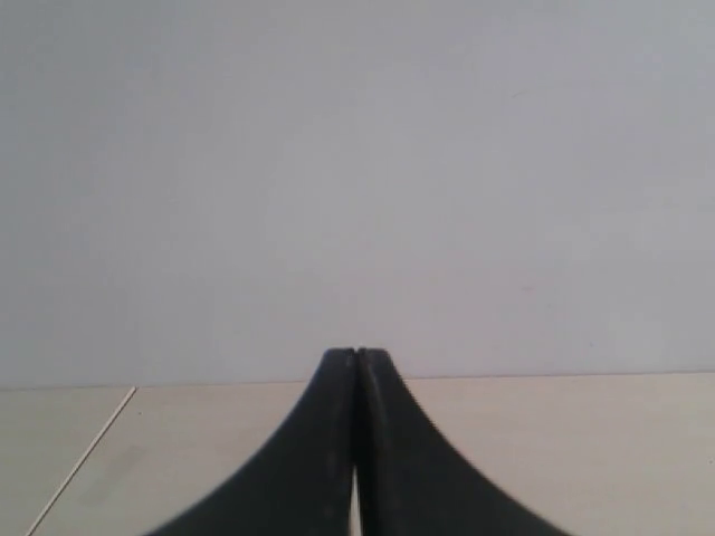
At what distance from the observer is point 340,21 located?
531 mm

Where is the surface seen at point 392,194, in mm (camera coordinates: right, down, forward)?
(42, -54, 608)

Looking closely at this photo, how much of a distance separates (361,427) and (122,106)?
57.3 cm

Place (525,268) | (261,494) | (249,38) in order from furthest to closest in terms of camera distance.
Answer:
(525,268), (249,38), (261,494)

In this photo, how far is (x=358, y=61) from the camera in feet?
1.793

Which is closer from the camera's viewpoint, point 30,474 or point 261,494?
point 261,494

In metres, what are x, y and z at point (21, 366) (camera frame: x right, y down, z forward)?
(-0.450, 0.167, 0.751)

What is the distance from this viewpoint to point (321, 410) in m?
0.089

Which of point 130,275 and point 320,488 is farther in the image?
point 130,275

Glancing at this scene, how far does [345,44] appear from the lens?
54.0cm

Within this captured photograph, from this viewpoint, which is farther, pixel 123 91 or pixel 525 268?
pixel 525 268

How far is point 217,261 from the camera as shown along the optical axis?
659 mm

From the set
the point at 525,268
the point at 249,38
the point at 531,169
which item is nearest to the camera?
the point at 249,38

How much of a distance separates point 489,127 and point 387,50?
0.431 feet

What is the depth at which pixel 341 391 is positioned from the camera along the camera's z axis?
9.5 centimetres

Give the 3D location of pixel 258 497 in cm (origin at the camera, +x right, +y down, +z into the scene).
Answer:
(-1.1, 3.0, 6.5)

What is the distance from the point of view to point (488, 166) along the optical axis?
58.7 cm

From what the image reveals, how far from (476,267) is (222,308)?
0.315 m

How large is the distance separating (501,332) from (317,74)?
0.374 meters

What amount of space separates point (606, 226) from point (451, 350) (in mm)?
233

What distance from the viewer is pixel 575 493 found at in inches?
20.65

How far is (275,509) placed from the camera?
0.204 feet

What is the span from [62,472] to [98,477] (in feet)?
0.153
